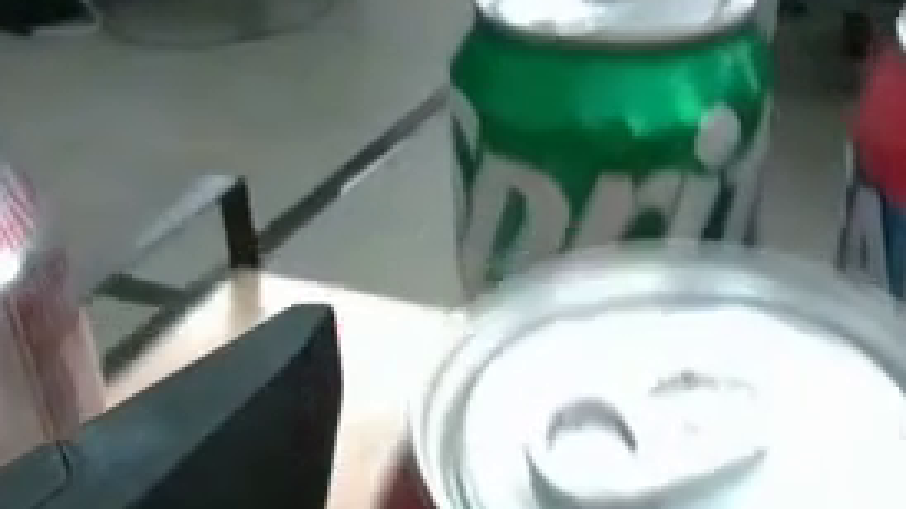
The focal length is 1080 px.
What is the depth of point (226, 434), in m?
0.08
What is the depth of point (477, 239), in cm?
21.4
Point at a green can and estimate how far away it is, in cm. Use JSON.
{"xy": [613, 61], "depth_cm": 19.2}
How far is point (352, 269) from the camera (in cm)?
212.0
